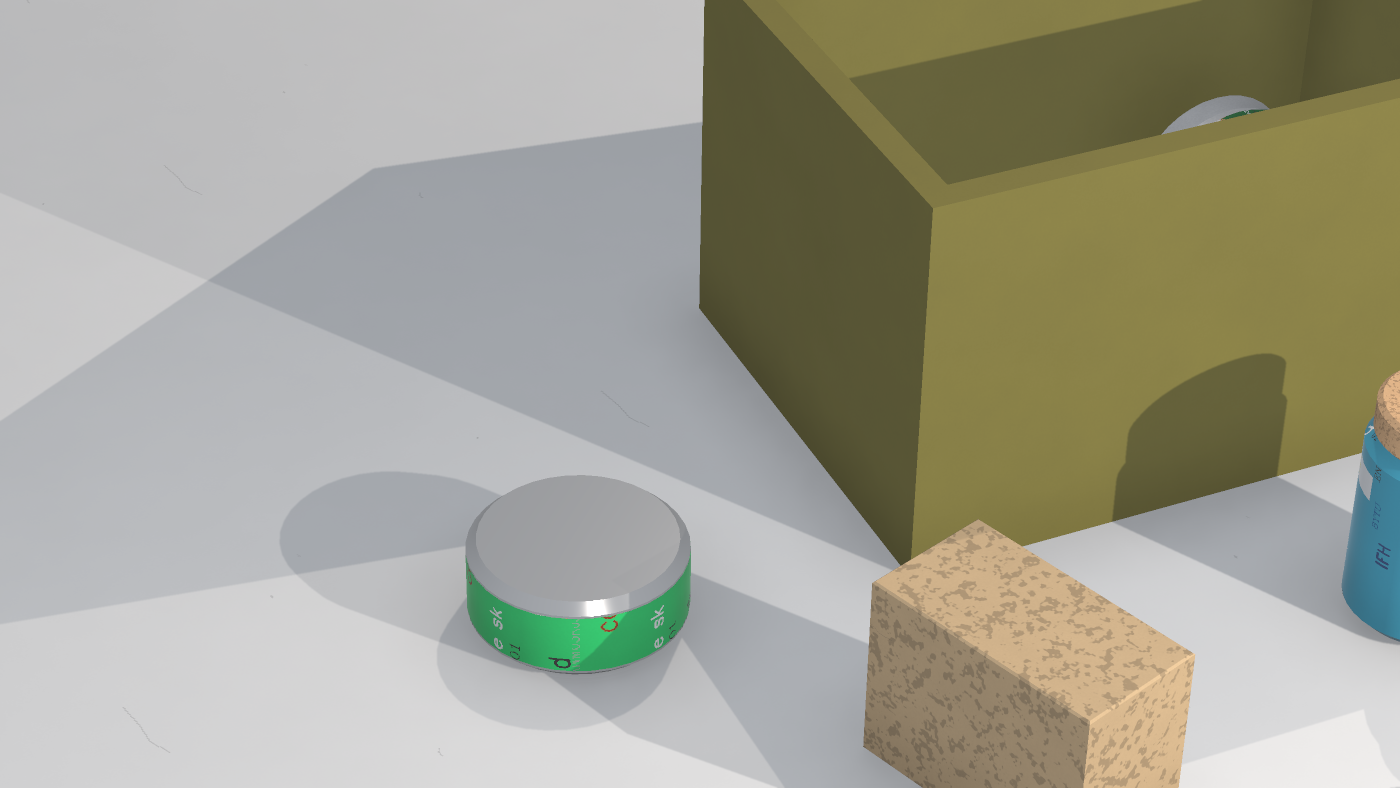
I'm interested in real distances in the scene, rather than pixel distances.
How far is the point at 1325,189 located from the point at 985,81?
0.651 ft

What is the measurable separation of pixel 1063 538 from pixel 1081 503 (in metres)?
0.016

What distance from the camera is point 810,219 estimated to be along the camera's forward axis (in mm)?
1372

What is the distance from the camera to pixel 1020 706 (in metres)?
1.201

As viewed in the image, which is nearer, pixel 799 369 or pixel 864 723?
pixel 864 723

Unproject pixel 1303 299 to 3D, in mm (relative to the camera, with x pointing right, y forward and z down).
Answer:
(235, 1369, -37)

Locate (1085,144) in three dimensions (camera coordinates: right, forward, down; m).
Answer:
(0.168, 1.534, -0.109)

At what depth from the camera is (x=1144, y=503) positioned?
1395 mm

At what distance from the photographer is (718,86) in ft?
4.689

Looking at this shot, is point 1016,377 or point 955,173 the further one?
point 955,173

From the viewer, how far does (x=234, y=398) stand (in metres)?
1.452

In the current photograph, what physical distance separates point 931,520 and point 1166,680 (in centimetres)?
17.2

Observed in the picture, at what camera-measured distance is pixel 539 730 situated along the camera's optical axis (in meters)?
1.288

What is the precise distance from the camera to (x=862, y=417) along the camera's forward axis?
4.493ft

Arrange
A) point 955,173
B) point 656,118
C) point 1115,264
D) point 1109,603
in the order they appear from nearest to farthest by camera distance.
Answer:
point 1109,603 → point 1115,264 → point 955,173 → point 656,118

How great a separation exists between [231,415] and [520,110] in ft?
0.872

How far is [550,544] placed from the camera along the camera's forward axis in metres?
1.320
